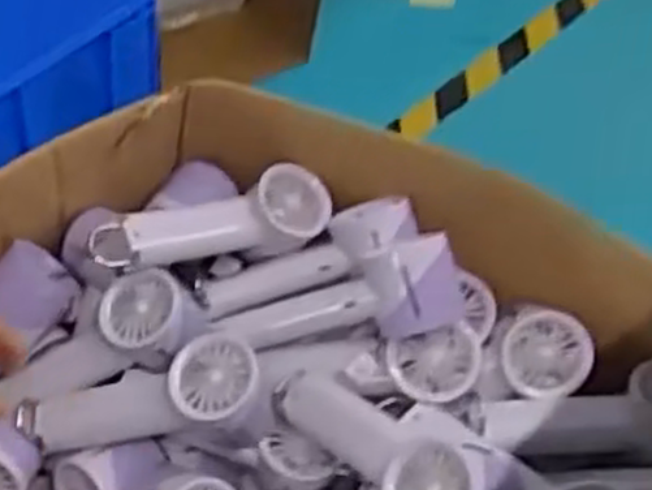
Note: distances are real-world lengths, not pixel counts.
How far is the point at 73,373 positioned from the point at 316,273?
19.5cm

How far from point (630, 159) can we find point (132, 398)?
1.341 metres

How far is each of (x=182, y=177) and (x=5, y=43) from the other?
1.062 ft

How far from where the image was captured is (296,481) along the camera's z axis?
71.3 centimetres

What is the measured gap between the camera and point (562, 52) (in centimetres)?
185.3

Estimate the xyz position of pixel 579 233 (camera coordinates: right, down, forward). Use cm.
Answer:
(17.3, -0.8, 73.1)

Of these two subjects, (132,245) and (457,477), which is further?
(132,245)

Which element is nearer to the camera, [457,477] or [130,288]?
[457,477]

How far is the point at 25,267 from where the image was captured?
29.75 inches

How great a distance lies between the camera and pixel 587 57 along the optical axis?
1.827 meters

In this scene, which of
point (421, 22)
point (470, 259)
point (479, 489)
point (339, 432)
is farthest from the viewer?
point (421, 22)

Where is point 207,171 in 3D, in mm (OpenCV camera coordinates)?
(-95, -59, 816)

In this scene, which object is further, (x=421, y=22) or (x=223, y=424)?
(x=421, y=22)

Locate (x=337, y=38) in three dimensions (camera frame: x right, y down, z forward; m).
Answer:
(0.017, -0.320, 1.599)

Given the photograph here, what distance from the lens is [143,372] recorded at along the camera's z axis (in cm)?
74.6

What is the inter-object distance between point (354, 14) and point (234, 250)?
85.9 cm

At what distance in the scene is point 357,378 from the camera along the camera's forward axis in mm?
719

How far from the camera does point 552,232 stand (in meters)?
0.740

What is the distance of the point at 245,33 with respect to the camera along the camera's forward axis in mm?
1427

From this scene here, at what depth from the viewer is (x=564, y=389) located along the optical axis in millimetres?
743

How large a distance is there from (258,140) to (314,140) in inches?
1.79

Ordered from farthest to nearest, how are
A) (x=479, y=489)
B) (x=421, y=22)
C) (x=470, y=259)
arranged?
(x=421, y=22) → (x=470, y=259) → (x=479, y=489)

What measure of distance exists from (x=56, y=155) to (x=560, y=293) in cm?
37.8
